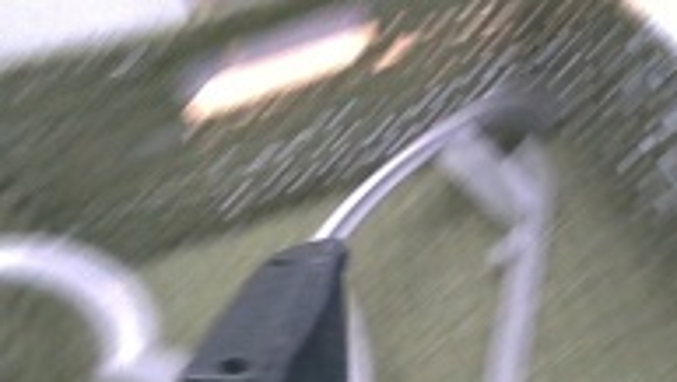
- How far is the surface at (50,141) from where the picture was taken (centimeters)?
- Approximately 33.0 cm.
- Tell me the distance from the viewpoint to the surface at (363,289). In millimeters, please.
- Approximately 338 mm.
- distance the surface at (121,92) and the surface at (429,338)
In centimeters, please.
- Approximately 15.9 cm.
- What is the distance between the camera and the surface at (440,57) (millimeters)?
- Approximately 356 mm.
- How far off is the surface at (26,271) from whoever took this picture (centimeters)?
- Approximately 25.1 cm.
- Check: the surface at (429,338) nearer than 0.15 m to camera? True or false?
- False.
